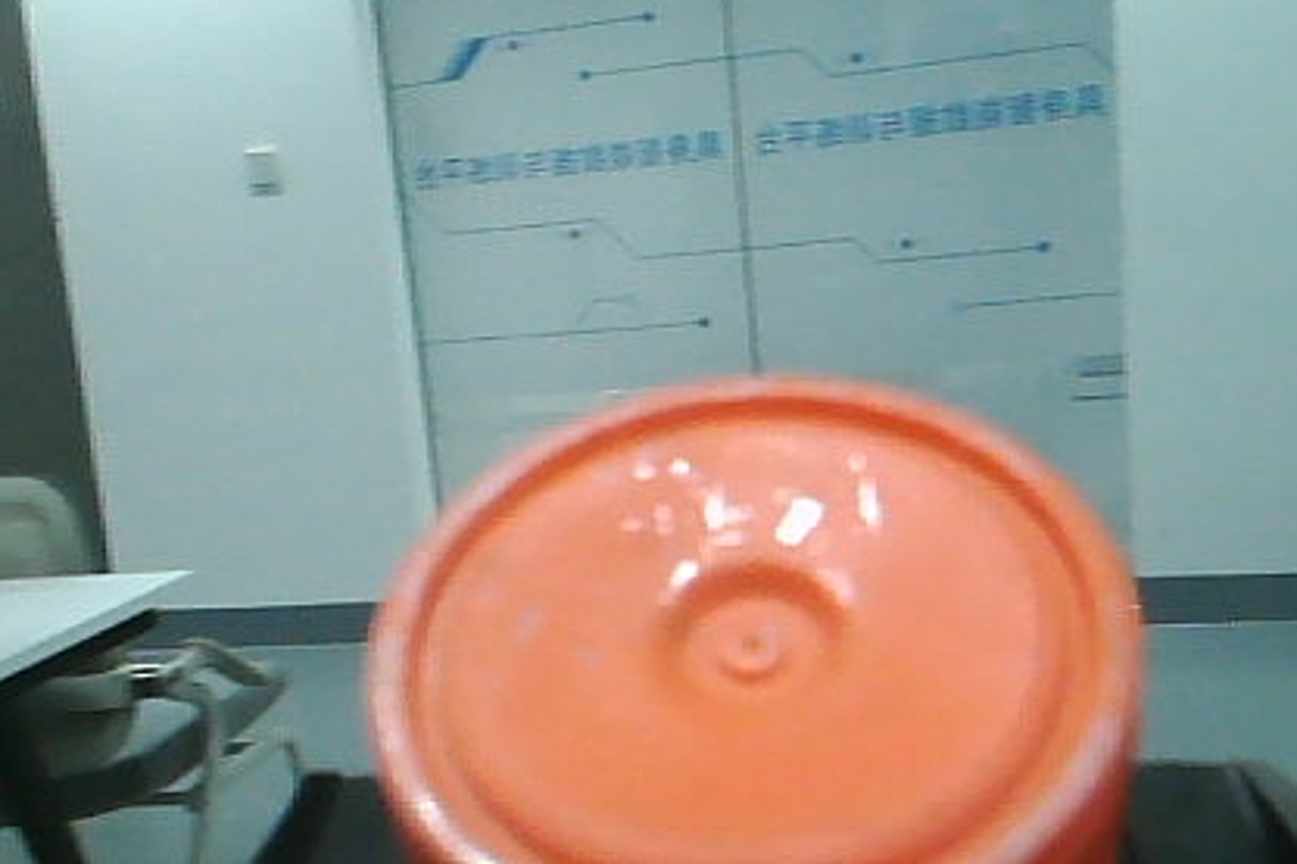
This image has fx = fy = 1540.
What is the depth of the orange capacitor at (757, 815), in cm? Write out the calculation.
True size ~ 3.9 cm
Endpoints: (391, 815), (1123, 815)
Size in pixels = 1123 - 391 = 732 px
Depth = focal length * true size / size in pixels = 1540 * 3.9 / 732 = 8.2 cm
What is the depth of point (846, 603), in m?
0.090
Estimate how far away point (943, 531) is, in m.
0.094
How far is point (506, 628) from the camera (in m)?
0.091
